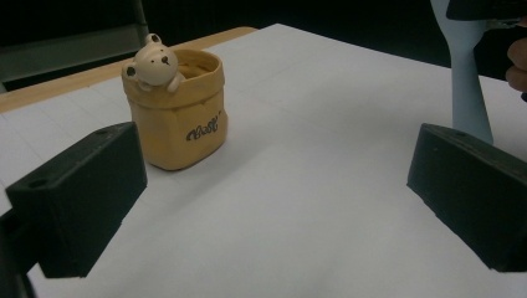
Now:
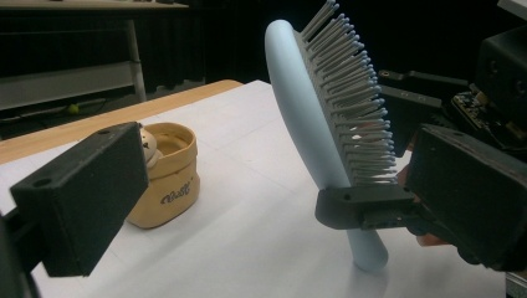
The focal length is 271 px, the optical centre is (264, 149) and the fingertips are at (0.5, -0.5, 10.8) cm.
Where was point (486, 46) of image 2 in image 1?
out of view
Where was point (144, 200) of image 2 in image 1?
[168, 136]
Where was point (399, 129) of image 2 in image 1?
out of view
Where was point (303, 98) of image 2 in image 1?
out of view
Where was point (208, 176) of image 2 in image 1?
[235, 118]
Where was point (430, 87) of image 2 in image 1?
out of view
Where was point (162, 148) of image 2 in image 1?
[183, 73]
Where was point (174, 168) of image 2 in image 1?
[200, 96]
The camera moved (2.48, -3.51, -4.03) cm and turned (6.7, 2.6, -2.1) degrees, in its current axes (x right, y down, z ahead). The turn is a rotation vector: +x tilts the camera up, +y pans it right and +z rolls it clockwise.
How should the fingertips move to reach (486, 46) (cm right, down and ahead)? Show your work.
Same point in image 1: out of view, so can't triangulate
Depth by eye ≈ 13.8 cm
Right of the camera ≈ 11.5 cm
Down from the camera ≈ -5.3 cm
Offset = (right, down, depth) - fingertips = (11.5, -5.3, 13.8) - (0.5, -0.5, 10.8) = (11.0, -4.8, 3.0) cm
Would closing now pinch that exact spot? no
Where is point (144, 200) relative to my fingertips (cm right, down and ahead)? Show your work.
Same point in image 1: (168, 136)
Lens distortion: small
Without the rotation = (168, 136) rotated by (-6.7, -2.6, 2.1) degrees = (154, 164)
Disparity in y = 164 - 200 = -36 px
Pixels from centre = 164 - 149 = 15 px
Depth = (focal length · move down - pixels from centre · move ahead) / disparity = (271 · (-3.51) - 15 · (-4.03)) / (-36) = (-951.21 - (-60.45)) / (-36) = -890.76 / (-36) = 24.7 cm
Right of the camera = (x - centre x) · depth / focal length = (144 - 264) · 24.7 / 271 = -10.9 cm
Down from the camera = (y - centre y) · depth / focal length = (200 - 149) · 24.7 / 271 = 4.6 cm
Offset = (right, down, depth) - fingertips = (-10.9, 4.6, 24.7) - (0.5, -0.5, 10.8) = (-11.4, 5.1, 13.9) cm
Would closing now pinch that exact spot? no
